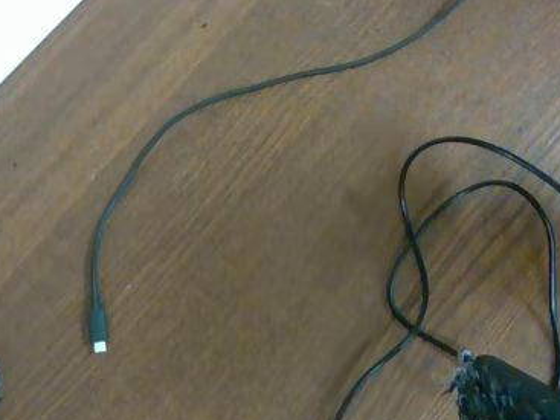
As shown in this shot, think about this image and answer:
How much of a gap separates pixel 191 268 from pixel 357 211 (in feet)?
0.405

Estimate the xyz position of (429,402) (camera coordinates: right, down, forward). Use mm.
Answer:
(89, 115, 306)

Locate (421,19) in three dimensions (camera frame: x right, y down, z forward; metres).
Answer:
(0.110, -0.149, 0.394)

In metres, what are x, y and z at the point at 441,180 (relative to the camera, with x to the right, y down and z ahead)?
(0.110, -0.020, 0.350)

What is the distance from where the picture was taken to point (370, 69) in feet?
1.262

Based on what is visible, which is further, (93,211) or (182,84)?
(182,84)

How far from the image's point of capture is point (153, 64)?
413 mm

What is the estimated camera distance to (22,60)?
0.434 m

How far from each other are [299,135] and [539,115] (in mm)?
165

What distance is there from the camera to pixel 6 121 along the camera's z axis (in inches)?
16.31

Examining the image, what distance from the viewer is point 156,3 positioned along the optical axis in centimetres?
43.4

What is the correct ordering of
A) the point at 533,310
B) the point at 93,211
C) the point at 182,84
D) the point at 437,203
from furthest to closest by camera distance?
the point at 182,84 > the point at 93,211 > the point at 437,203 > the point at 533,310

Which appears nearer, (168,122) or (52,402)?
(52,402)

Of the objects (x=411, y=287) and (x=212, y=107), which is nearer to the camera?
(x=411, y=287)

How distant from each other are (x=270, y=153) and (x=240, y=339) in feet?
0.448

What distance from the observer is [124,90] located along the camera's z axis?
0.408 metres

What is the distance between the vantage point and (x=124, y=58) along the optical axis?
0.419m

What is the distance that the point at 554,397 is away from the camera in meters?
0.080

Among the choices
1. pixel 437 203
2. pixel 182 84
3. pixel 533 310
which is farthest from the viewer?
pixel 182 84

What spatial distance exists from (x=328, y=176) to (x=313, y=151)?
0.023m

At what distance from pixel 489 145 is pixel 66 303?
32.1cm

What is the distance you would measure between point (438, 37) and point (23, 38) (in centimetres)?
35.4

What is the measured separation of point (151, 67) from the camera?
0.412m
